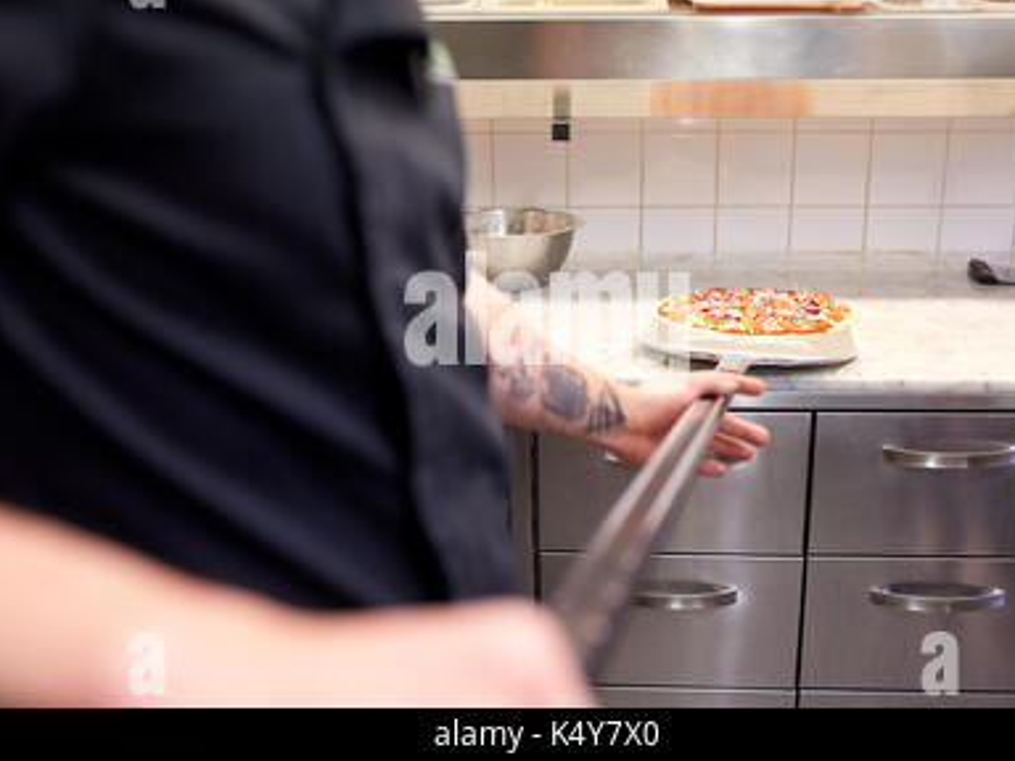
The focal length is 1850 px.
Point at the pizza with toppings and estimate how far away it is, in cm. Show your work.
Location: (759, 323)
Endpoints: (656, 318), (852, 331)
Span in the image = sqrt((852 - 656)^2 + (331 - 318)^2) = 196 px
Actual span: about 30.0 cm
Depth = focal length * actual span / span in the image = 1850 * 30.0 / 196 = 283.2 cm
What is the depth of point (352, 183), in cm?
160.5
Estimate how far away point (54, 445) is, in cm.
156.8
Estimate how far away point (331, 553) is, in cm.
163.0
